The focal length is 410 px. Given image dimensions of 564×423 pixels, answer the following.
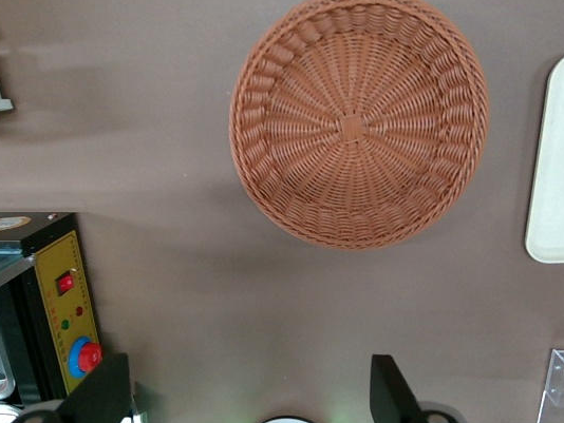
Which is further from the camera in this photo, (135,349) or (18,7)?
(135,349)

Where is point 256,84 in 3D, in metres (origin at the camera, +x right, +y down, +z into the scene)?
(-0.030, -0.147, 0.481)

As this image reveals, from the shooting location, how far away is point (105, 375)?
12.7cm

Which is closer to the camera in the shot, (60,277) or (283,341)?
(60,277)

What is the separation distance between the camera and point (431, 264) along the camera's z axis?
0.57m

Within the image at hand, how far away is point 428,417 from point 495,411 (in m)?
0.67

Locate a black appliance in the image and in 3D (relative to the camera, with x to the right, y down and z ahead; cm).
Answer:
[60,308], at (-30.6, 13.4, 55.9)

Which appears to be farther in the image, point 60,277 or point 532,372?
point 532,372

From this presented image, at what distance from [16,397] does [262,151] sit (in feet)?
1.69

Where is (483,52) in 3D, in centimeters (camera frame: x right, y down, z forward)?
(23.7, -18.8, 48.7)

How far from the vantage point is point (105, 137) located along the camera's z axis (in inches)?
22.09

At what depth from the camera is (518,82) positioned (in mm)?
493

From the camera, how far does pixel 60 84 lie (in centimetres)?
54.6

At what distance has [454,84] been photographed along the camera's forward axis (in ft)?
1.53

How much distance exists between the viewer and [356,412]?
0.66 m

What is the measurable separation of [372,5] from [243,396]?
1.957 ft

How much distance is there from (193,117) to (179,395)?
0.46 m

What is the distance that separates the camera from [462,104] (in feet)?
1.53
